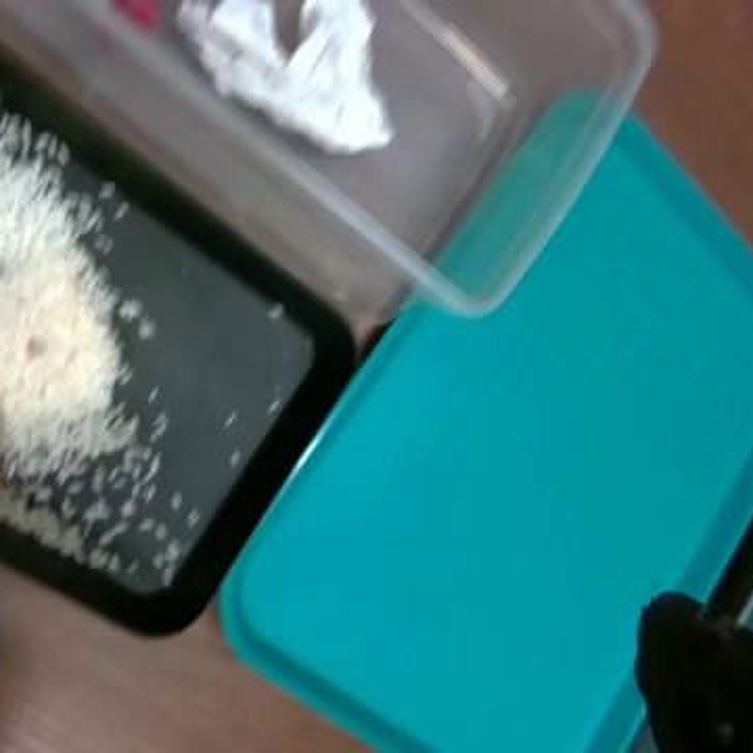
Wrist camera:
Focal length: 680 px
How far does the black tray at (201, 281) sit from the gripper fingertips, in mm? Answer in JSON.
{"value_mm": 287}

